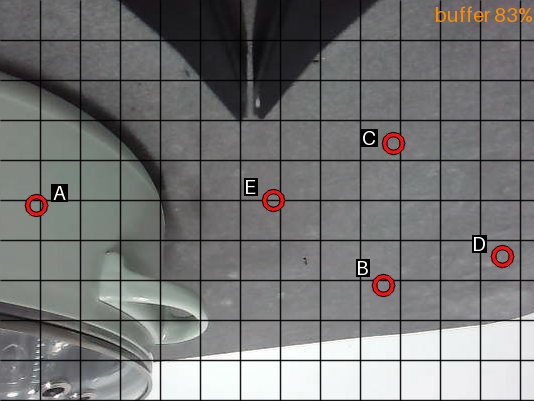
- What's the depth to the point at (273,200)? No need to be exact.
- Approximately 0.38 m.
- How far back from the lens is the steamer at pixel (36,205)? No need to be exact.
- 0.20 m, roughly.
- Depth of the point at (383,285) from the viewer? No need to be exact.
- About 0.55 m from the camera.
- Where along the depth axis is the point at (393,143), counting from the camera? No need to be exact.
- Approximately 0.33 m.
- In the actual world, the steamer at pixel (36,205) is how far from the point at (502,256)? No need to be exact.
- 0.48 m or so.
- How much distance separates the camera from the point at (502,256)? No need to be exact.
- I'd estimate 0.52 m.
